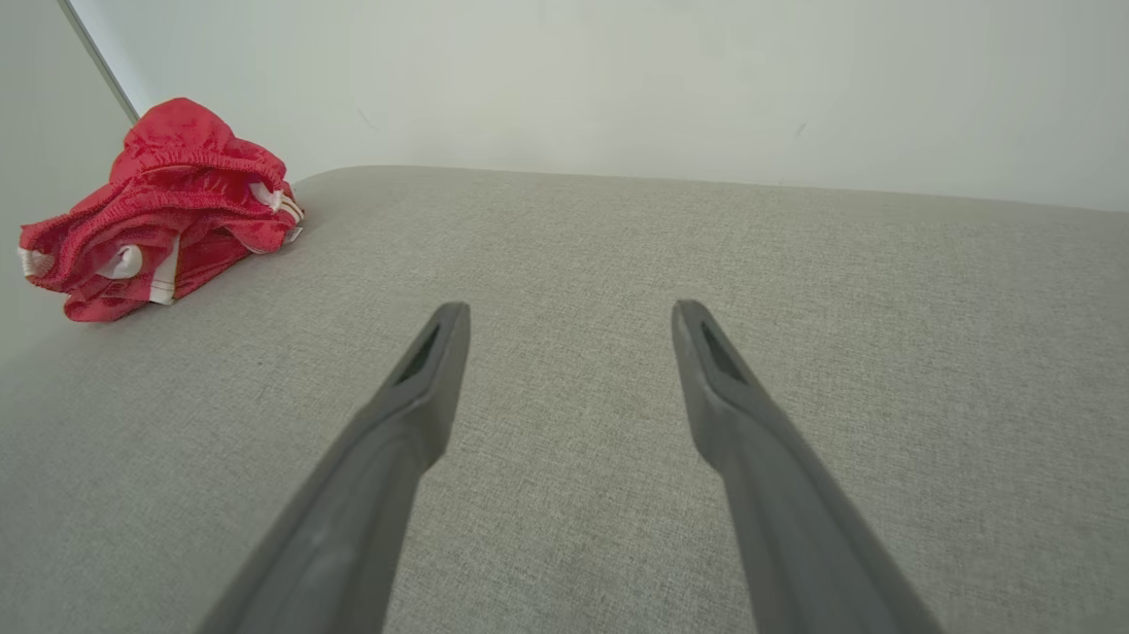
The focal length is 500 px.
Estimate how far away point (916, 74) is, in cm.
42.4
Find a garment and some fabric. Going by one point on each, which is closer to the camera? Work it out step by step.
Garment: pixel (195, 208), depth ~ 36.3 cm
Fabric: pixel (991, 349), depth ~ 22.4 cm
Comparison: 22.4 < 36.3
Answer: fabric
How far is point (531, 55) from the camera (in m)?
0.551
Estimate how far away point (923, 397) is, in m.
0.209
